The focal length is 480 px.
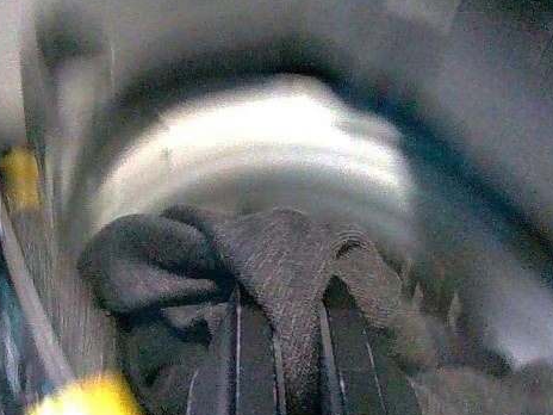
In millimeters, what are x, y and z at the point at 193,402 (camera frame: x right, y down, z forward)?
(-12, 29, 70)

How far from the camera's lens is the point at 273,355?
0.250 ft

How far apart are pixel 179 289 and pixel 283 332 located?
48 mm

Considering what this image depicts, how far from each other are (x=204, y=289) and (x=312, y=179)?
0.379 m

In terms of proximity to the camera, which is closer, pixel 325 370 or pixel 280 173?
pixel 325 370

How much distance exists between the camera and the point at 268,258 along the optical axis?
0.090 metres

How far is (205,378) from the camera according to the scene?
0.073 meters

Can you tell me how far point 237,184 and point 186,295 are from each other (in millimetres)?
352

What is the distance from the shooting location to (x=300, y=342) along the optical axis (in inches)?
3.18

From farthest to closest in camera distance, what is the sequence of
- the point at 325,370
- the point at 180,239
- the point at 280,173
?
the point at 280,173, the point at 180,239, the point at 325,370

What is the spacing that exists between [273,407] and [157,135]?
15.94 inches

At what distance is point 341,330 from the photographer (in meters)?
0.081

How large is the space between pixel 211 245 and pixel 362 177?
0.413 meters

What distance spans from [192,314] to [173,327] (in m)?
0.012

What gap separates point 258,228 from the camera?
98mm

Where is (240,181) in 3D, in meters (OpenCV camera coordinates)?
(-0.036, -0.025, 0.473)

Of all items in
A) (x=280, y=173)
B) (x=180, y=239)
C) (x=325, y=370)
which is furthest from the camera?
(x=280, y=173)

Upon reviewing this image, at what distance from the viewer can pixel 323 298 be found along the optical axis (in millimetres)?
87

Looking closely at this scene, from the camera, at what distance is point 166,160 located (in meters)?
0.449

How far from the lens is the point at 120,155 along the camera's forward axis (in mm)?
401

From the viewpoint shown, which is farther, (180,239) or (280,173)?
(280,173)

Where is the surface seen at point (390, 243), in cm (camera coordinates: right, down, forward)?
(11.0, 3.6, 48.3)
